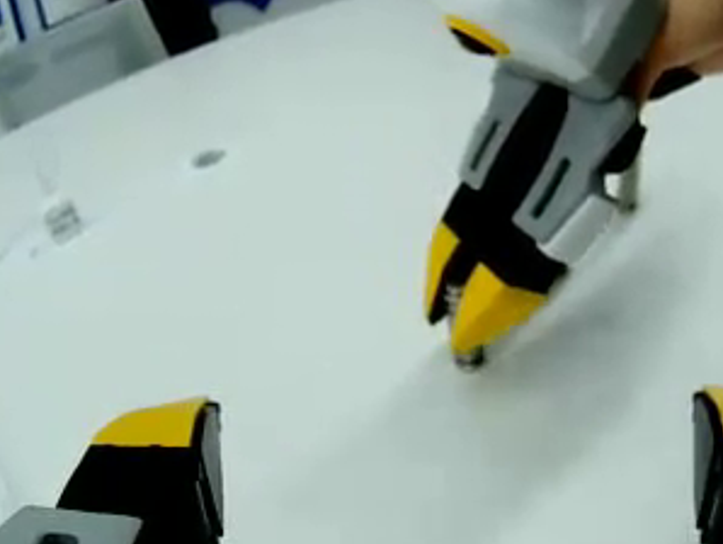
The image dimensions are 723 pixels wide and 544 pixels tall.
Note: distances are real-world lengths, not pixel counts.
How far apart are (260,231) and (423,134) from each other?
18.7 cm

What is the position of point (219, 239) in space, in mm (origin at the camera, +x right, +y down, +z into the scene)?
(-114, -23, 402)

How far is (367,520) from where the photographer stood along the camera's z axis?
21.2cm

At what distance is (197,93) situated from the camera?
72.1 centimetres

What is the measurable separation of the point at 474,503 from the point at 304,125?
44.0 centimetres

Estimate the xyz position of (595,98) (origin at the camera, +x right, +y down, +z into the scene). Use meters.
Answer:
(0.086, -0.062, 0.167)

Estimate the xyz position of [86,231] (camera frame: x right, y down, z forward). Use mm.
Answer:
(-271, -25, 454)

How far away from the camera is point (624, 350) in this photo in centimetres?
24.4

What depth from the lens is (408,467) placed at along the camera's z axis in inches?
8.99

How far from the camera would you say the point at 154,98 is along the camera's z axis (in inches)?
29.82

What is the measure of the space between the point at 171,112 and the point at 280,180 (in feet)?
1.075

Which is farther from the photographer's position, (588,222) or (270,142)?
(270,142)

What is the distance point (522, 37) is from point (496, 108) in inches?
2.90

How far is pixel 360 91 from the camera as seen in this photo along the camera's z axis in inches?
23.50

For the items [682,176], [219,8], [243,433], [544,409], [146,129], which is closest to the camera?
[544,409]

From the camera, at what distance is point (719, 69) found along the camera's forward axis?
170mm

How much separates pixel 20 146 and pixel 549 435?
89.9 centimetres

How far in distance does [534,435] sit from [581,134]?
0.139m

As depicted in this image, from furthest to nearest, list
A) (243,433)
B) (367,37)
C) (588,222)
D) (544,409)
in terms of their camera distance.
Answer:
(367,37) → (243,433) → (544,409) → (588,222)

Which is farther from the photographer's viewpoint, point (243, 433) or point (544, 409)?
point (243, 433)

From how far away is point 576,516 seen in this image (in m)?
0.188

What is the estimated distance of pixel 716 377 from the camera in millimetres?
212

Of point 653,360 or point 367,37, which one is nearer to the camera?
point 653,360
